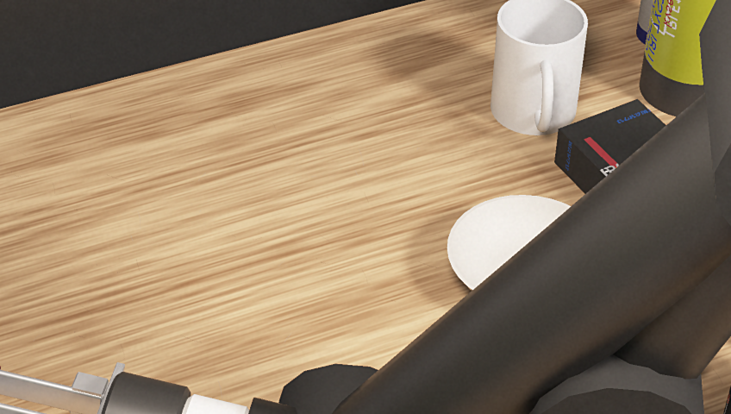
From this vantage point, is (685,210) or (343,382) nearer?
(685,210)

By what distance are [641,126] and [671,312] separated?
0.51 m

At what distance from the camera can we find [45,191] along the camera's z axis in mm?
1293

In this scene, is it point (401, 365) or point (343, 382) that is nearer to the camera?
point (401, 365)

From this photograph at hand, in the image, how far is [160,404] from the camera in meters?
0.95

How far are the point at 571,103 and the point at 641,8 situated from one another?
0.518 feet

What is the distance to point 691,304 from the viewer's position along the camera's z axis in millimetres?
802

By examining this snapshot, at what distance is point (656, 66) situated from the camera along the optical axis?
1.35 m

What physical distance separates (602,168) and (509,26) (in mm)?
175

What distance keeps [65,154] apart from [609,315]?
66.7 cm

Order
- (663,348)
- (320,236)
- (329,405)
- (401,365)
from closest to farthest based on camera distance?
(663,348) → (401,365) → (329,405) → (320,236)

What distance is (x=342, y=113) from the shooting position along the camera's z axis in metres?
1.37

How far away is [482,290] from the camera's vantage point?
86.1cm

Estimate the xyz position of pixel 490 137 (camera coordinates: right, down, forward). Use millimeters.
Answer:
(113, -63, 1349)

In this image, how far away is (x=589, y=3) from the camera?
150.0cm

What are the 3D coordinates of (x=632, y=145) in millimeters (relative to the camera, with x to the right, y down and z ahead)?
(229, -53, 1279)

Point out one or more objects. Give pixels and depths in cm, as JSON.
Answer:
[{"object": "mug", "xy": [538, 71], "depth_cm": 130.1}]

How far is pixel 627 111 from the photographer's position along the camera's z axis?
4.304 feet
